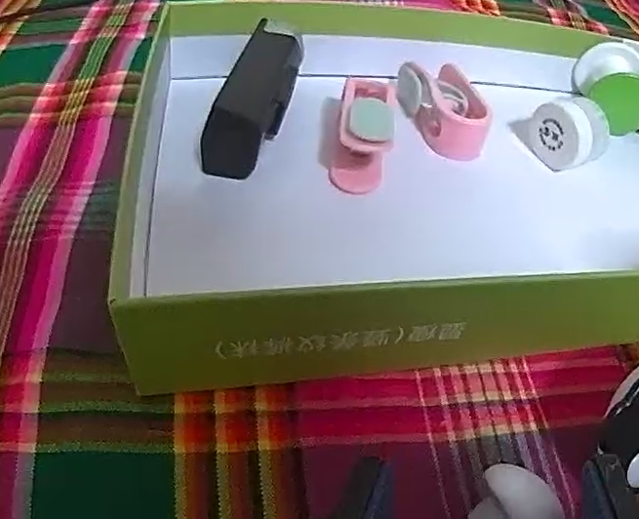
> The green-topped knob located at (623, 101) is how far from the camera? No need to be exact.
9in
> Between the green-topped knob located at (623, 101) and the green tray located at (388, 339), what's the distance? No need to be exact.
7in
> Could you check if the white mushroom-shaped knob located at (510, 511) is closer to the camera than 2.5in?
No
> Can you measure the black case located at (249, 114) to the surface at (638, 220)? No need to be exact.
6in
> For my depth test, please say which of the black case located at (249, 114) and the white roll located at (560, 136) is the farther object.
The white roll
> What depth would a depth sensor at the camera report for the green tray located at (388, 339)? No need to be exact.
5in
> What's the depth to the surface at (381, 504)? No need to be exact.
4in
